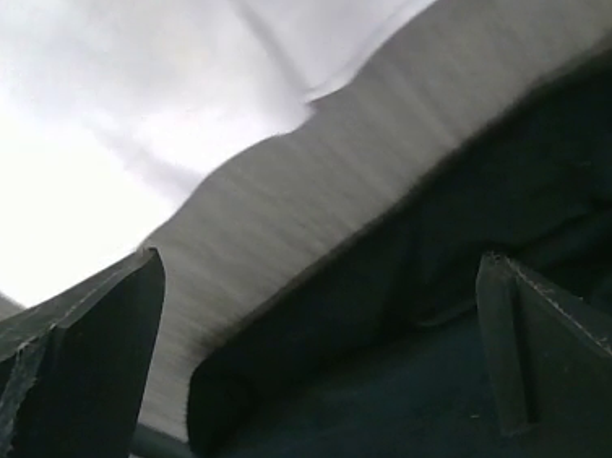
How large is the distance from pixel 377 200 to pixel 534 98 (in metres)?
0.06

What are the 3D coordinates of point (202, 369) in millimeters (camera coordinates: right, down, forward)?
(-41, 56, 261)

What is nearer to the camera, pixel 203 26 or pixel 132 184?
pixel 203 26

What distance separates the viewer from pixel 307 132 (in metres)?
0.20

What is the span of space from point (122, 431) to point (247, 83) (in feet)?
0.34

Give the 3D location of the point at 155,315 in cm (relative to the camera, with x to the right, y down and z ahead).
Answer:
(-3.4, 1.9, 14.6)

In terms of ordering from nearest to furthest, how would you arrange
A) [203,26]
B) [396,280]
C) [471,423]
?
[203,26] < [396,280] < [471,423]

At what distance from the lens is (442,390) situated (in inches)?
9.58

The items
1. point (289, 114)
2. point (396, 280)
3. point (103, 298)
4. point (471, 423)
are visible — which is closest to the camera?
point (103, 298)

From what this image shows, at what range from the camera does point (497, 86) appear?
203 mm

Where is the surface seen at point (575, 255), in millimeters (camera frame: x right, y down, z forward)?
(96, 10, 224)

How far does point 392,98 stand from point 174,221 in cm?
8.4

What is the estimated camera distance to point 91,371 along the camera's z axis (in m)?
0.11

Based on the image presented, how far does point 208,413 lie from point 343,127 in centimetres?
12.3

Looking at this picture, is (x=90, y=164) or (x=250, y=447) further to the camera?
(x=250, y=447)

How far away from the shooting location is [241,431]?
0.779 ft

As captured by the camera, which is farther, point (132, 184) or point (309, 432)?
point (309, 432)

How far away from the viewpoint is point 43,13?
16.5 centimetres

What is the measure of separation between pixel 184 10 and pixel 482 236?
0.413ft

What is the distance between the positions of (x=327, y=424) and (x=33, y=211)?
12.8 centimetres

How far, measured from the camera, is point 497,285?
0.463 feet

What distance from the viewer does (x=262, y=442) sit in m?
0.24

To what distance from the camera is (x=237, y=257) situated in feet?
0.77
